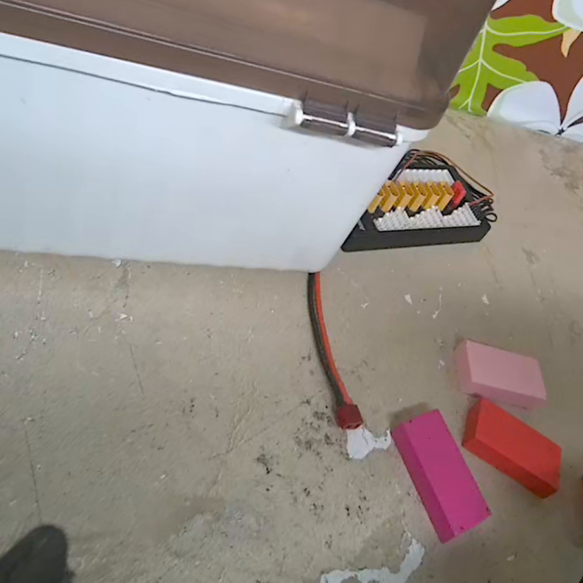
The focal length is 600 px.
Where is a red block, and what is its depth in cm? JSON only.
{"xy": [500, 440], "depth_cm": 35.6}
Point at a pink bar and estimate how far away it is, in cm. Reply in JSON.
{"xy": [452, 500], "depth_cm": 31.8}
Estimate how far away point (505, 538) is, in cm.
33.6
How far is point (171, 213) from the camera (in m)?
0.308
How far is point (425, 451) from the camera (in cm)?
33.0
